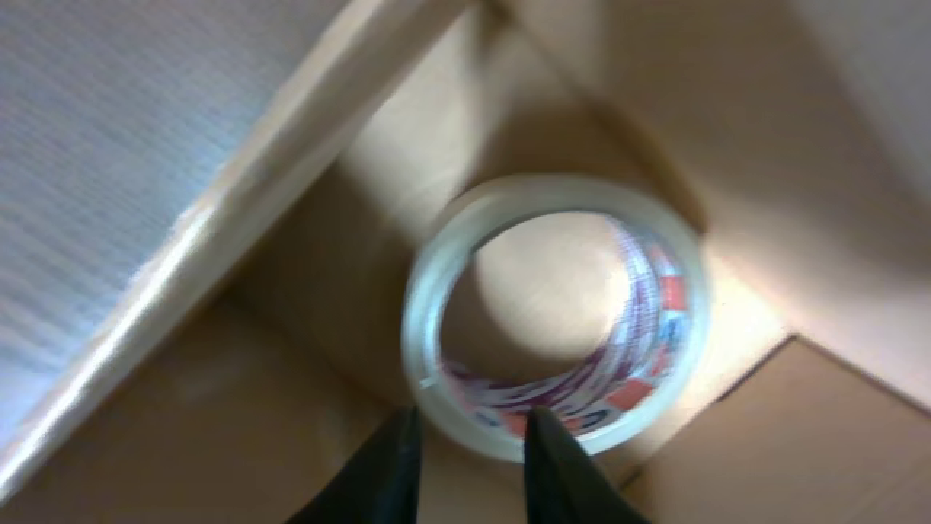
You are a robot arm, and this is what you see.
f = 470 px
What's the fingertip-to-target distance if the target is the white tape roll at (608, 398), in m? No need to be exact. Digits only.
0.09
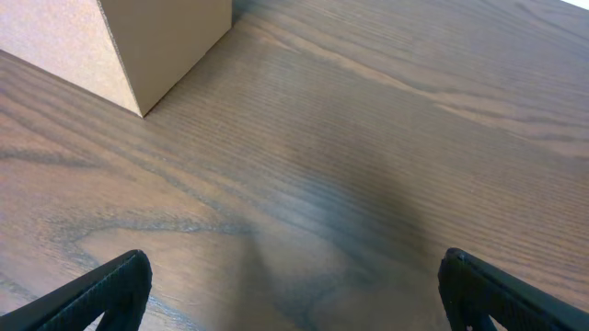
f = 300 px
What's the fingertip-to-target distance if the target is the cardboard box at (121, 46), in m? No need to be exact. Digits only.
0.16
